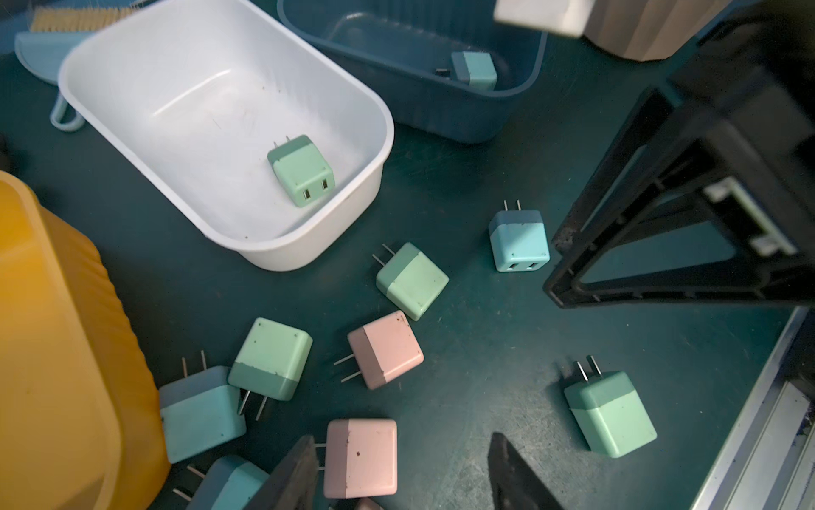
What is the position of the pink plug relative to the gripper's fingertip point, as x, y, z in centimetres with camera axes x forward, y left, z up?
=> (8.3, 2.7, -5.8)
